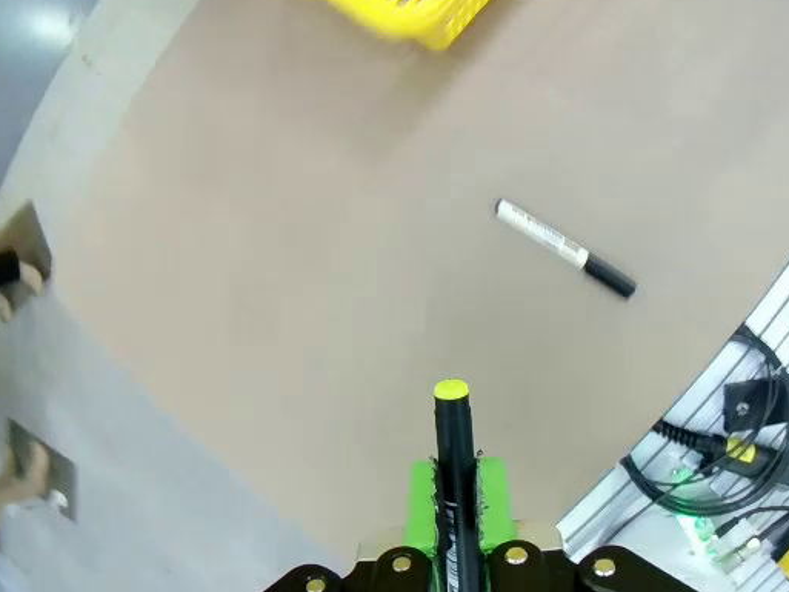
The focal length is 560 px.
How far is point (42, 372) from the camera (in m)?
1.640
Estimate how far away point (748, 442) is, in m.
0.582
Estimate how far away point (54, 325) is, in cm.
159.3
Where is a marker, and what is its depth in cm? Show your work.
Position in the image: (577, 256)
Edges: (495, 204), (634, 292)
Span in pixels = √((634 − 495)² + (292 − 204)²) = 165 px
Physical span ≈ 14.1 cm
Distance = focal length × physical span / span in pixels = 560 × 14.1 / 165 = 47.9 cm
